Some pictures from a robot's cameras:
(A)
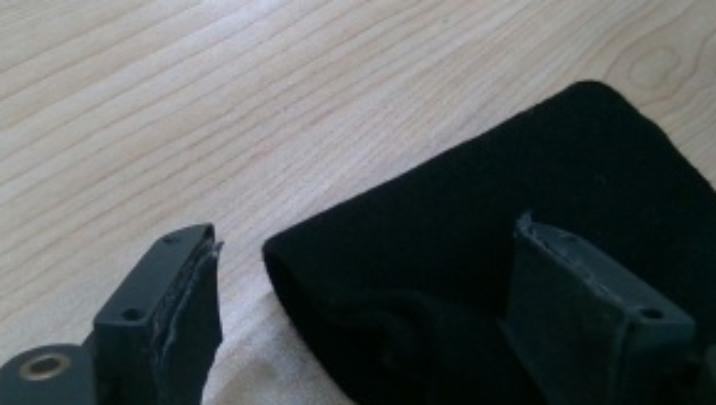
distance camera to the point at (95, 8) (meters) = 0.176
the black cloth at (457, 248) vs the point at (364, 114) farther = point at (364, 114)
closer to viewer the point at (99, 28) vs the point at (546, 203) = point at (546, 203)
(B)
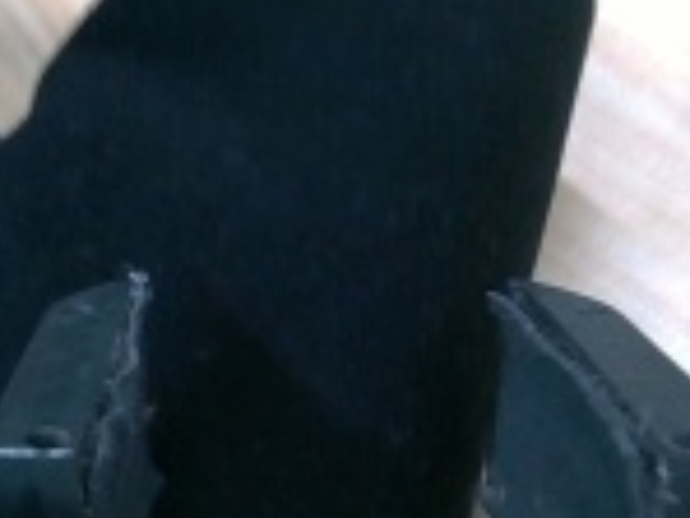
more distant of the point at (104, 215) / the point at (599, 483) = point at (104, 215)
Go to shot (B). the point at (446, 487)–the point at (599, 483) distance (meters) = 0.022
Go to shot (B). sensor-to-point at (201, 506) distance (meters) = 0.094
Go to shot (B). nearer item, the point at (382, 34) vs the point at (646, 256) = point at (382, 34)
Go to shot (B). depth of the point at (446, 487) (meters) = 0.095
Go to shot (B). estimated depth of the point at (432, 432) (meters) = 0.095
